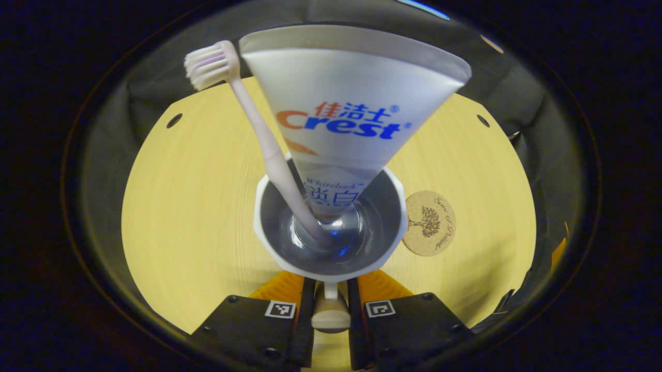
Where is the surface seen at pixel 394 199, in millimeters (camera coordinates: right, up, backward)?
(38, -6, -92)

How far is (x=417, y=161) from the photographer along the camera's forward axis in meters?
0.235

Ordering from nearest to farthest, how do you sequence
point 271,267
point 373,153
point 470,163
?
point 373,153
point 271,267
point 470,163

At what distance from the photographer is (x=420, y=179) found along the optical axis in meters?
0.224

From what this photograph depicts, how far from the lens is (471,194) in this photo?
0.221 metres

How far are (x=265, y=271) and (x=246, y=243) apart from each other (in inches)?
1.80

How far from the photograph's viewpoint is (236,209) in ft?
0.635

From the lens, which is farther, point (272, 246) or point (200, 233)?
point (200, 233)

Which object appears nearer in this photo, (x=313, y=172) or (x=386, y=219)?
(x=313, y=172)

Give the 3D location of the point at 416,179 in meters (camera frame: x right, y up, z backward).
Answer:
(0.128, 0.019, -0.224)

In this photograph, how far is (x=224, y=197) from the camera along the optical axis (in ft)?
0.649

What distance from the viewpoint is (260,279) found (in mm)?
163

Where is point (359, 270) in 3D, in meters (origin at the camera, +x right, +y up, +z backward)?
(0.015, -0.048, -0.077)

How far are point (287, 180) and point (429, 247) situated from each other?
8.47 inches

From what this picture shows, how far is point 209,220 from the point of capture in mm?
184

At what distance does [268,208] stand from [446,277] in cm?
26.5

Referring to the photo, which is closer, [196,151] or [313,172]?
[313,172]

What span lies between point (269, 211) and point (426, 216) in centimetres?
20.7

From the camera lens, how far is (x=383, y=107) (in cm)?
3.2

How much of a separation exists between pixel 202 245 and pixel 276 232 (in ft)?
0.565

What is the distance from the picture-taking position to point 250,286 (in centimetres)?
15.8

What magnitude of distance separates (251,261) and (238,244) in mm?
30

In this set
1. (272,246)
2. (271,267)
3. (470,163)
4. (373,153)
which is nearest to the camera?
(373,153)
